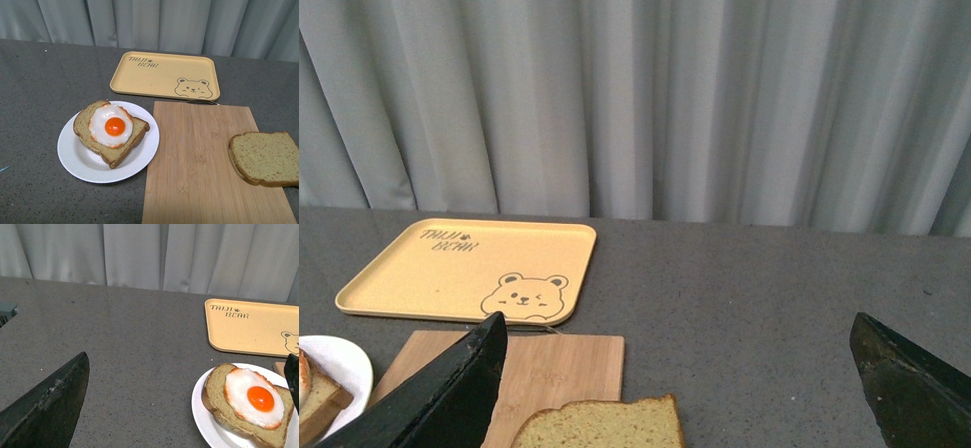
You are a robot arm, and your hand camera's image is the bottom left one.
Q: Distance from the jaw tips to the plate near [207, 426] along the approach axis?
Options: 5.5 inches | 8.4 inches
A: 5.5 inches
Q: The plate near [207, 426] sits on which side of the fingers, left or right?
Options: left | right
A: right
